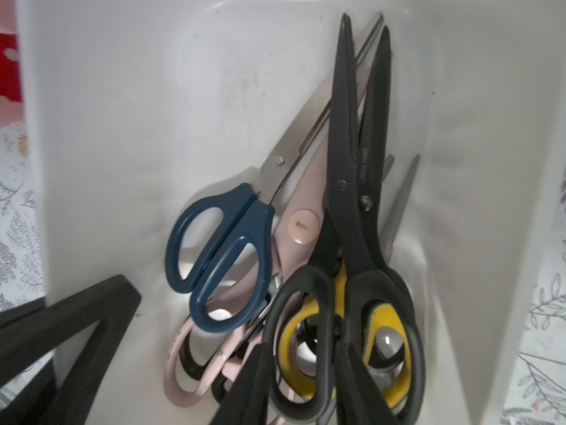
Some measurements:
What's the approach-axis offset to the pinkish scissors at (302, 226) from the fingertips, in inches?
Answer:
approx. 2 inches
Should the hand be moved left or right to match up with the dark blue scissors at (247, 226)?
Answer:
left
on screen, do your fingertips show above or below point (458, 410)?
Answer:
above
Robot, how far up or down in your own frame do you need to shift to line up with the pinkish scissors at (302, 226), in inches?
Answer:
up: 1 inch
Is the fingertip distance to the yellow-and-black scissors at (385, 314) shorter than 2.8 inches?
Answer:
yes
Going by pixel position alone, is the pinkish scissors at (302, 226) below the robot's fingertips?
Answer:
no
